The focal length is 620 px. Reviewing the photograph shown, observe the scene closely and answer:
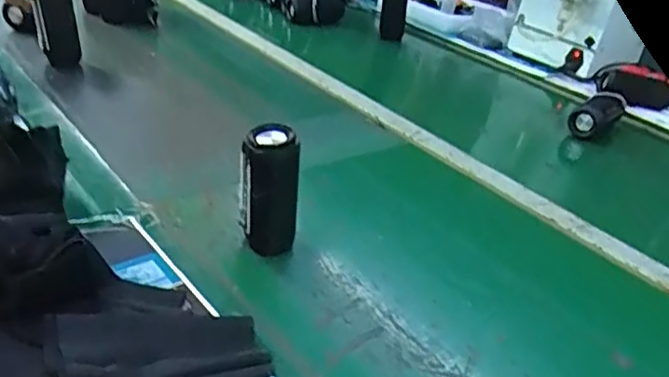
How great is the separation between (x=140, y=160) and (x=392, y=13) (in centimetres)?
66.8

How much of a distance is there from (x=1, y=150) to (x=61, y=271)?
0.441 feet

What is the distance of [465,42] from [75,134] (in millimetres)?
964

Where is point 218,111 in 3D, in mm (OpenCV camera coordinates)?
(-232, -154, 1242)

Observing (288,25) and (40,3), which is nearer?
(40,3)

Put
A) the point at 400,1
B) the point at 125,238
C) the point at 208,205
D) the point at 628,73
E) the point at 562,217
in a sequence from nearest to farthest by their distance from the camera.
the point at 125,238, the point at 208,205, the point at 562,217, the point at 628,73, the point at 400,1

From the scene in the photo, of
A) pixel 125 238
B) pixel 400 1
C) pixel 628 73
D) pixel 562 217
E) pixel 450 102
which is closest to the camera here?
pixel 125 238

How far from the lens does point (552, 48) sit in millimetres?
1318

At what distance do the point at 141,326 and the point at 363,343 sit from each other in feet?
0.706

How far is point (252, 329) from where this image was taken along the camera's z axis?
1.867ft

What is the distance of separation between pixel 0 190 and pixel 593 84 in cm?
115.8

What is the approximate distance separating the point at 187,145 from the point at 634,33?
1.000m

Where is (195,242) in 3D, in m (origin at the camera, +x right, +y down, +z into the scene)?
(-0.164, 0.063, 0.730)

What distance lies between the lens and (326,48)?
4.934 ft

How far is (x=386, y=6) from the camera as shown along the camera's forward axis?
1443 millimetres

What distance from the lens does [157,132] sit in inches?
46.49

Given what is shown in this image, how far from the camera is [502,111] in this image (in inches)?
57.59

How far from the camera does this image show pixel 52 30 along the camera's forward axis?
0.961 metres

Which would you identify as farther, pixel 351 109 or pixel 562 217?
pixel 351 109

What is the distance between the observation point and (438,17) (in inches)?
57.60

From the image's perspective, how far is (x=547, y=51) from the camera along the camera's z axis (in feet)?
4.436

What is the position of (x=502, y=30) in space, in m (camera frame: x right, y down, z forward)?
(0.389, -0.366, 1.436)

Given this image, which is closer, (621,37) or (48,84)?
(48,84)
